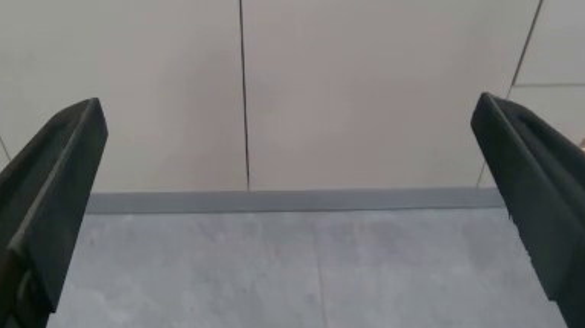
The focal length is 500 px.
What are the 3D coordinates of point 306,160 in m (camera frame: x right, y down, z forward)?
(0.020, -0.006, 0.854)

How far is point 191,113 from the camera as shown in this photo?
0.77 m

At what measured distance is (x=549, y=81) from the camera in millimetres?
778

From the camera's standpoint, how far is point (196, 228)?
96.2 cm

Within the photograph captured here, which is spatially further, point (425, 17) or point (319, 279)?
point (319, 279)

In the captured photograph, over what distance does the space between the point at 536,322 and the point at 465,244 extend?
0.559 feet

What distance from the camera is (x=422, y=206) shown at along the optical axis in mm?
1009

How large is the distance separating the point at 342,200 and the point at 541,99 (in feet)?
1.27

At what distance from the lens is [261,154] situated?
2.746ft

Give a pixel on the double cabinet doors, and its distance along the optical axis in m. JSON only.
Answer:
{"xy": [225, 6], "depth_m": 0.652}

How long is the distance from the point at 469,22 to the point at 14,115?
693 millimetres

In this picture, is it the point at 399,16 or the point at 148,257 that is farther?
the point at 148,257

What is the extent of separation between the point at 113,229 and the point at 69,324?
206 millimetres

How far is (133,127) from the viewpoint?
30.58 inches

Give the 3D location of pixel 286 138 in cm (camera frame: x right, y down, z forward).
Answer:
(-1.3, -4.3, 81.7)

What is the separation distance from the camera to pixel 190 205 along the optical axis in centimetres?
97.0

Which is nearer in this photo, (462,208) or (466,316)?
(466,316)

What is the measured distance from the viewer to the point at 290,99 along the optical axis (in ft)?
2.51
